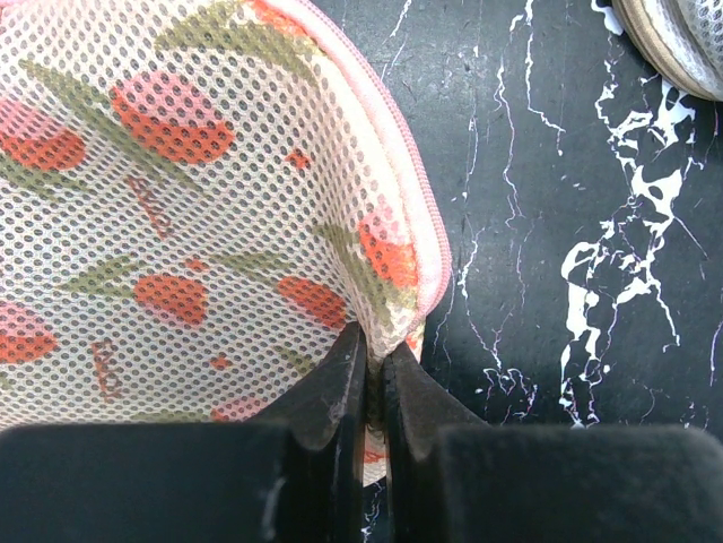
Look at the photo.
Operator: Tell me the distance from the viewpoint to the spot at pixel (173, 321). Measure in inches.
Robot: 6.2 inches
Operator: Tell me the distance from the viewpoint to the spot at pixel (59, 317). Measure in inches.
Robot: 6.1 inches
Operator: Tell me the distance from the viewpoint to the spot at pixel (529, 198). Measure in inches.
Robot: 8.7 inches
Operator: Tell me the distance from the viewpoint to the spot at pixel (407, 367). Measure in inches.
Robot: 4.2 inches
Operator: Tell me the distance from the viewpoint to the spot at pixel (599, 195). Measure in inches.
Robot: 8.9 inches
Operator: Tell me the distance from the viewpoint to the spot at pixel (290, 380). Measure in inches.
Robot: 6.5 inches
